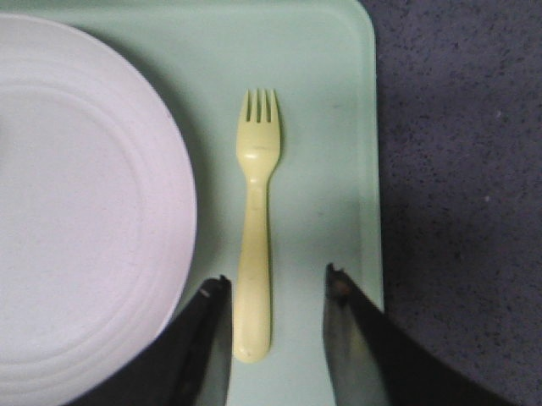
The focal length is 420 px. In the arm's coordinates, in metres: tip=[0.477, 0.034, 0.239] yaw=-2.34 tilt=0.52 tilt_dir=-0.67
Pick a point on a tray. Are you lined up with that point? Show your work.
Tray: pixel (206, 51)
Spot straight below the gripper: (290, 283)
Error right in the picture ~ -0.047 m
Error up in the picture ~ 0.139 m
Picture right, in the arm's axes = (cos(yaw), sin(yaw)) = (cos(-2.34), sin(-2.34)) = (-0.696, -0.718)
Picture up, in the arm's axes = (-sin(yaw), cos(yaw)) = (0.718, -0.696)
Move = error right * picture right + error up * picture up = -0.047 * (-0.696, -0.718) + 0.139 * (0.718, -0.696) = (0.133, -0.063) m
Target = tip + move = (0.477, 0.034) + (0.133, -0.063) = (0.610, -0.029) m
Length of the move = sqrt(0.133**2 + (-0.063)**2) = 0.147 m
Lined up (within 0.02 m)? 0.147 >= 0.02, so no
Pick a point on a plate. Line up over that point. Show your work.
Plate: pixel (98, 194)
Spot straight below the gripper: (290, 283)
Error right in the picture ~ -0.110 m
Error up in the picture ~ 0.053 m
Picture right, in the arm's axes = (cos(yaw), sin(yaw)) = (cos(-2.34), sin(-2.34)) = (-0.696, -0.718)
Picture up, in the arm's axes = (-sin(yaw), cos(yaw)) = (0.718, -0.696)
Move = error right * picture right + error up * picture up = -0.110 * (-0.696, -0.718) + 0.053 * (0.718, -0.696) = (0.115, 0.042) m
Target = tip + move = (0.477, 0.034) + (0.115, 0.042) = (0.592, 0.076) m
Length of the move = sqrt(0.115**2 + 0.042**2) = 0.122 m
Lined up before moving (within 0.02 m)? 0.122 >= 0.02, so no
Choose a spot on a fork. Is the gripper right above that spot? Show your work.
Fork: pixel (258, 128)
Spot straight below the gripper: (290, 283)
Error right in the picture ~ -0.016 m
Error up in the picture ~ 0.089 m
Picture right, in the arm's axes = (cos(yaw), sin(yaw)) = (cos(-2.34), sin(-2.34)) = (-0.696, -0.718)
Picture up, in the arm's axes = (-sin(yaw), cos(yaw)) = (0.718, -0.696)
Move = error right * picture right + error up * picture up = -0.016 * (-0.696, -0.718) + 0.089 * (0.718, -0.696) = (0.075, -0.050) m
Target = tip + move = (0.477, 0.034) + (0.075, -0.050) = (0.552, -0.016) m
Length of the move = sqrt(0.075**2 + (-0.050)**2) = 0.090 m
Lined up (within 0.02 m)? 0.090 >= 0.02, so no
